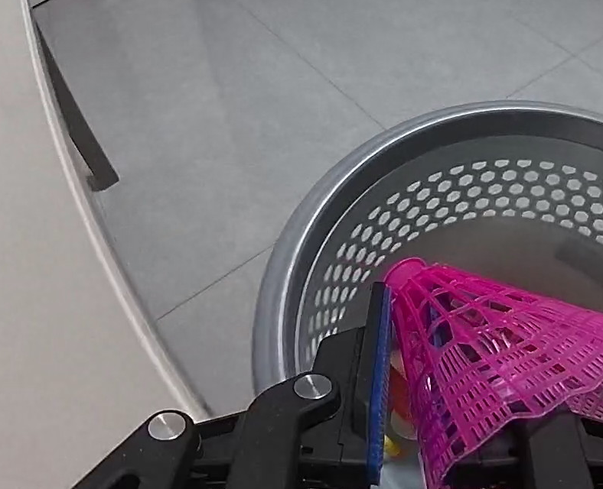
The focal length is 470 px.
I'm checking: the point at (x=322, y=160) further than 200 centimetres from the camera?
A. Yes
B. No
B. No
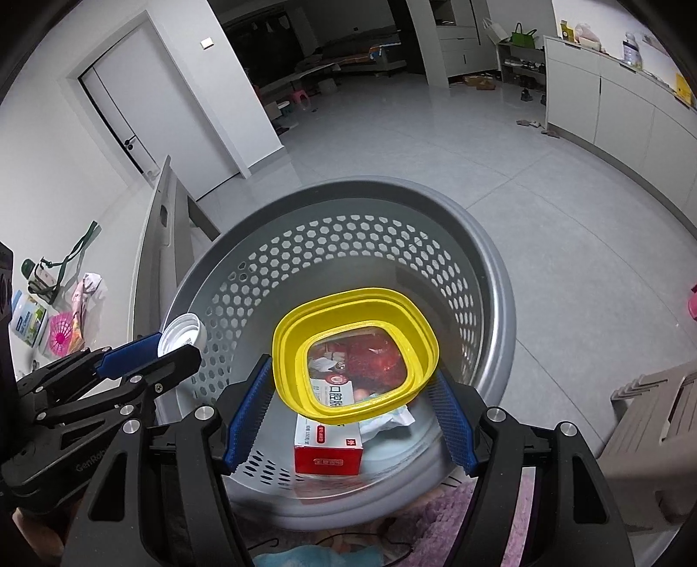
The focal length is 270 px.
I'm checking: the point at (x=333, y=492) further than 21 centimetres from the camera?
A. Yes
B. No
B. No
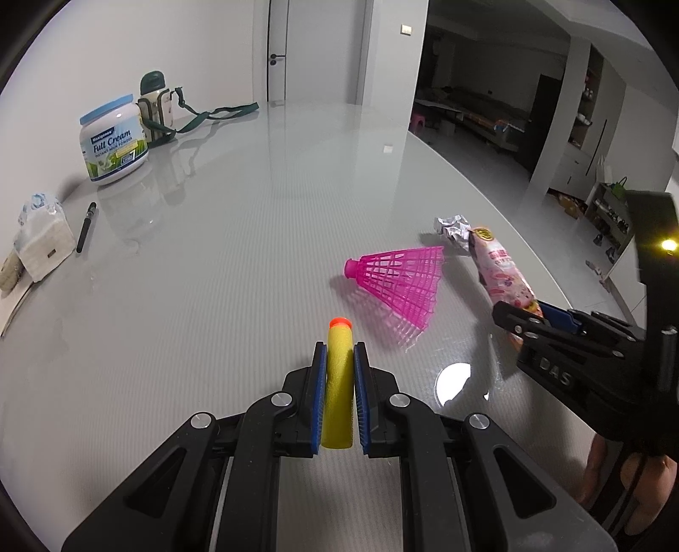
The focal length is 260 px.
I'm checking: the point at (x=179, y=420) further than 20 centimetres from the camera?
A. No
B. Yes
A. No
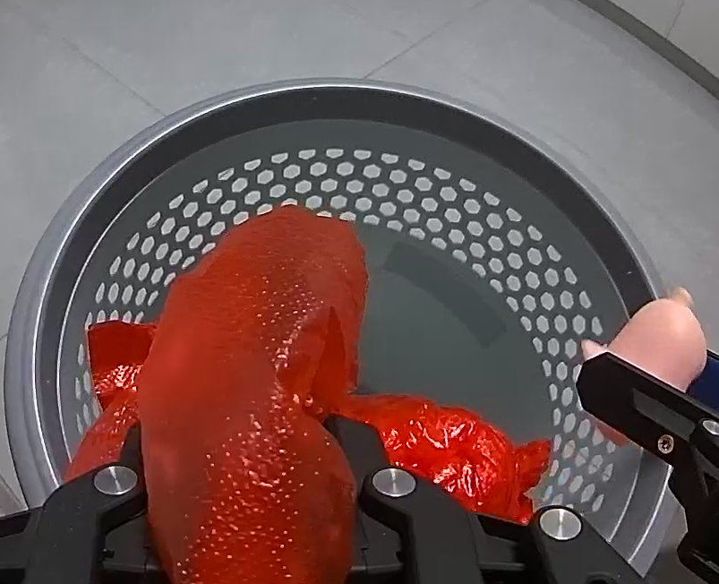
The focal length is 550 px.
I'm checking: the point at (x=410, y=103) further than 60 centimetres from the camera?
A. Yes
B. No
B. No
